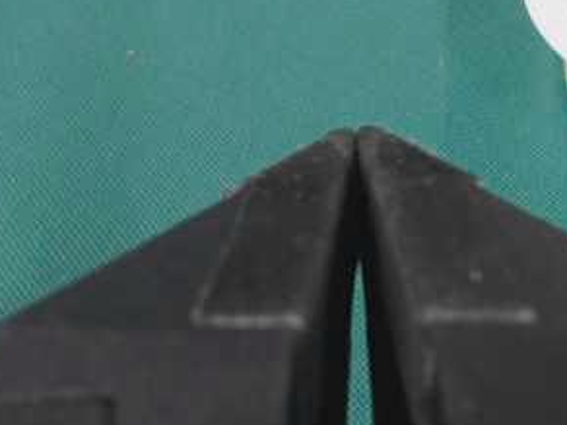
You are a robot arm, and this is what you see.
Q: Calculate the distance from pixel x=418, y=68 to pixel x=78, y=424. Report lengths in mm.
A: Roughly 254 mm.
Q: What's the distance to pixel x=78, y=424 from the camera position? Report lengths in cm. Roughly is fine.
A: 8 cm or so.
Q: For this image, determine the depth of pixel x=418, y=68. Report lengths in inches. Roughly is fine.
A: Looks like 13 in.
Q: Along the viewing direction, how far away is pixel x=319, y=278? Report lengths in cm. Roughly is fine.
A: Approximately 10 cm.
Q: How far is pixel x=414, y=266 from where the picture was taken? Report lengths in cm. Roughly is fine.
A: 10 cm from the camera.
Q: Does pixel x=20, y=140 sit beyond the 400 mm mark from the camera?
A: No.
